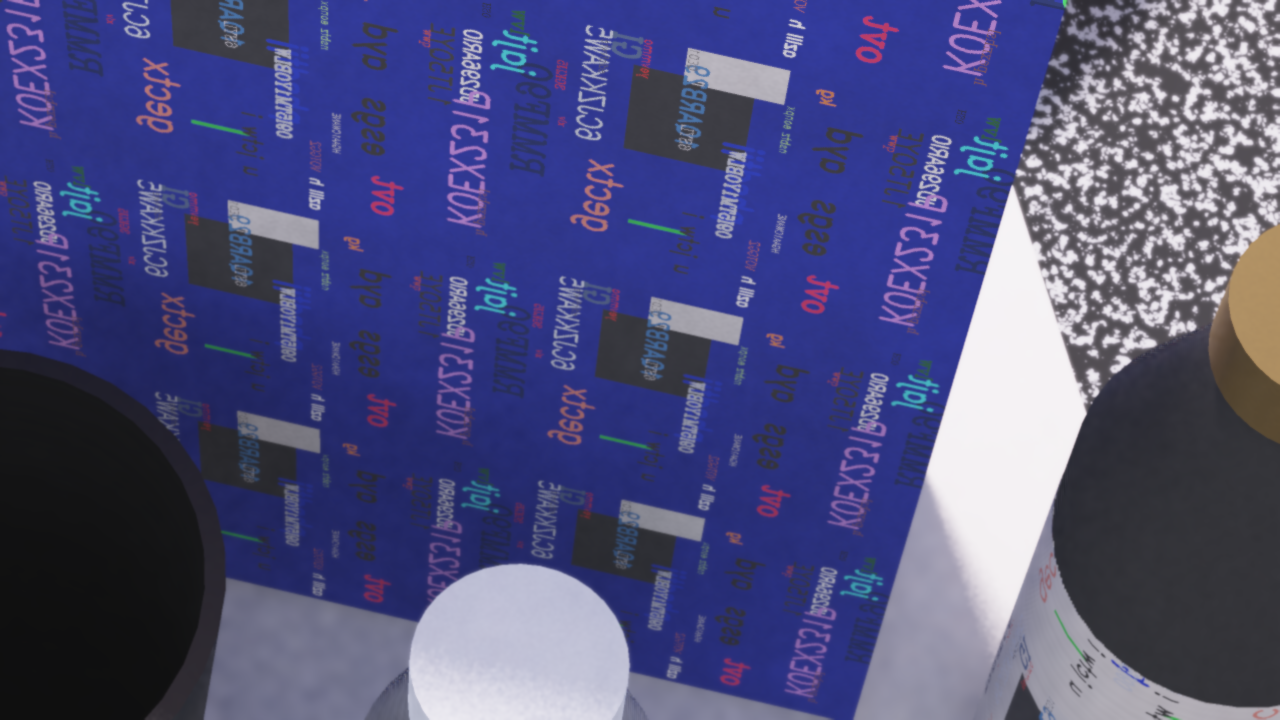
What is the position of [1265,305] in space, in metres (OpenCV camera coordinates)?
(0.084, -0.007, 0.493)

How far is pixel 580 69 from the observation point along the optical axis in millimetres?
492

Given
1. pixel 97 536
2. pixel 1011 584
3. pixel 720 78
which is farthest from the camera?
pixel 1011 584

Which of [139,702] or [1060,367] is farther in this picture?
[1060,367]

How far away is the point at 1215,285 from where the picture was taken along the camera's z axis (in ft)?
2.289

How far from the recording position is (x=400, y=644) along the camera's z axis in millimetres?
647

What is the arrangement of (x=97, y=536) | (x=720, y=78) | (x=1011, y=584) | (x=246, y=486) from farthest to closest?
1. (x=1011, y=584)
2. (x=246, y=486)
3. (x=97, y=536)
4. (x=720, y=78)

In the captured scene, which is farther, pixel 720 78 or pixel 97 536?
pixel 97 536

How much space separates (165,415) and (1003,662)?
0.465 ft

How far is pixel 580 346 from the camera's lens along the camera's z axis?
0.554 metres

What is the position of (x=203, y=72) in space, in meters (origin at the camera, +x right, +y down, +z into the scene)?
(-0.061, -0.040, 0.513)

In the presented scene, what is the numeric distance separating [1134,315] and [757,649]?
114 millimetres

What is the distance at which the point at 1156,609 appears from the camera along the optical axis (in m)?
0.526

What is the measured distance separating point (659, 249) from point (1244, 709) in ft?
0.360

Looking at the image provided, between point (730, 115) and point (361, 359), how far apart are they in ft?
0.333

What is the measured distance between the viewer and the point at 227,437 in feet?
1.982

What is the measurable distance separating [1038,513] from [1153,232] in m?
0.067

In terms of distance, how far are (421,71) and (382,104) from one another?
1.1cm

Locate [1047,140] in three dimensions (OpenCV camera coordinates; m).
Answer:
(0.079, -0.042, 0.711)

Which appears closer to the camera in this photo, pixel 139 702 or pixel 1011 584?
pixel 139 702

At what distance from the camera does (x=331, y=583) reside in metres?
0.642

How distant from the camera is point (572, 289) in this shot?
0.541m

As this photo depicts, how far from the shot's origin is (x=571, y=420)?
1.883 ft
